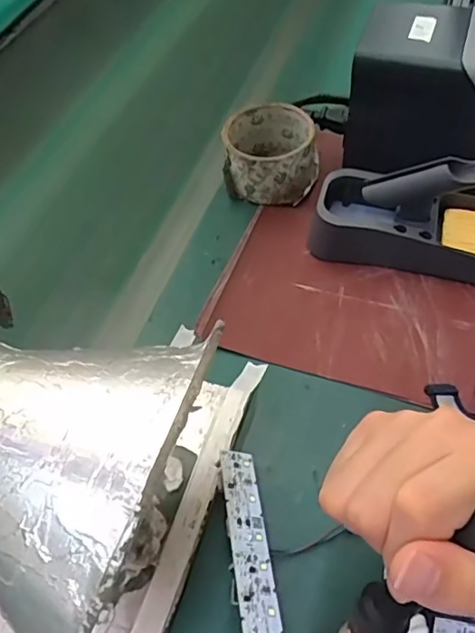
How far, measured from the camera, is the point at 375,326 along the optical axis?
424 millimetres

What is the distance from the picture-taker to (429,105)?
45.0 cm

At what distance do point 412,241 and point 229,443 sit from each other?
0.687ft

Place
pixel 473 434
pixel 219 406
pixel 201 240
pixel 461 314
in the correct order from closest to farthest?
pixel 473 434, pixel 219 406, pixel 461 314, pixel 201 240

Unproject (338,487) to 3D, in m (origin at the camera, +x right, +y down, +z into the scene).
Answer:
(0.042, 0.070, 0.226)

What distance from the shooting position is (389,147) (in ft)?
1.65

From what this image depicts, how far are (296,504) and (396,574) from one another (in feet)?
0.54

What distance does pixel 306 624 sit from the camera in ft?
1.01

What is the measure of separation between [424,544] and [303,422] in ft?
0.65

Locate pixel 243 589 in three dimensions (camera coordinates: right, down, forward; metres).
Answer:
(0.004, 0.146, 0.298)

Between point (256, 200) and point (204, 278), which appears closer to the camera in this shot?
point (204, 278)

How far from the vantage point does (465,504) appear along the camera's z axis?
0.625ft

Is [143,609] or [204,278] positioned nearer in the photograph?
[143,609]

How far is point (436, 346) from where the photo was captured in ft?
1.34

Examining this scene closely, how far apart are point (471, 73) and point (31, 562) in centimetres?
42.8

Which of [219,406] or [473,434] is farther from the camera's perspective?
[219,406]

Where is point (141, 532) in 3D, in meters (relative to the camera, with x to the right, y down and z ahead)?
(-0.055, 0.124, 0.323)

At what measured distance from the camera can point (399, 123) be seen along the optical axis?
1.565ft

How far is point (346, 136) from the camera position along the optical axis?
510mm

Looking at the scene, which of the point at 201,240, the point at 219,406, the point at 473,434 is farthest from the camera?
the point at 201,240

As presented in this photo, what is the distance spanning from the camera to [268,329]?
42.3cm

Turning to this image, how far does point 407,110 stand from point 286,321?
0.688 ft

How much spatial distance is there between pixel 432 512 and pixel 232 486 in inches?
6.71
